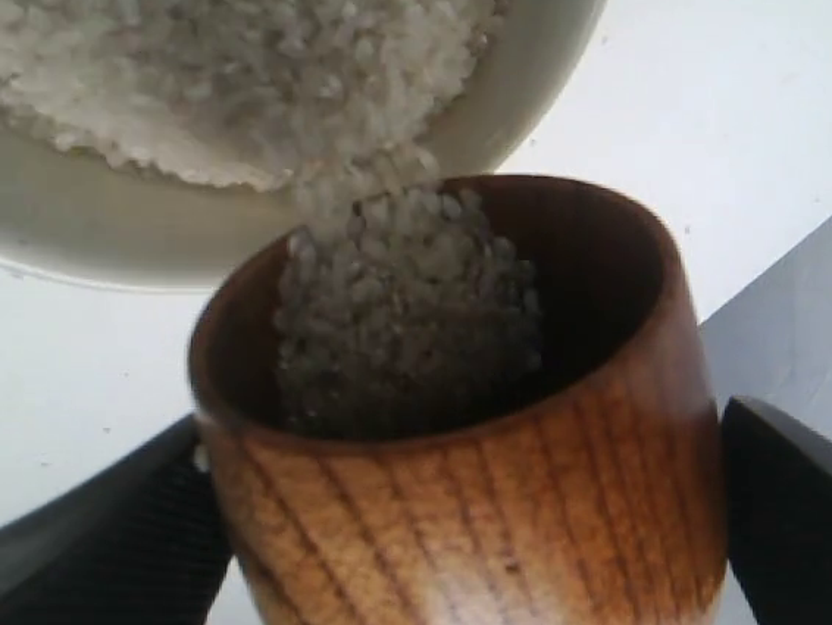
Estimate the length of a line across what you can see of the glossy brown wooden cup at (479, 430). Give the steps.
Physical size ~ 6.6 cm
Edges: (204, 446), (717, 418)
Apparent size = sqrt((717 - 204)**2 + (446 - 418)**2) = 514 px
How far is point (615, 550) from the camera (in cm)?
8.3
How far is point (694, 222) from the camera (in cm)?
31.5
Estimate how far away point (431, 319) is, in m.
0.115
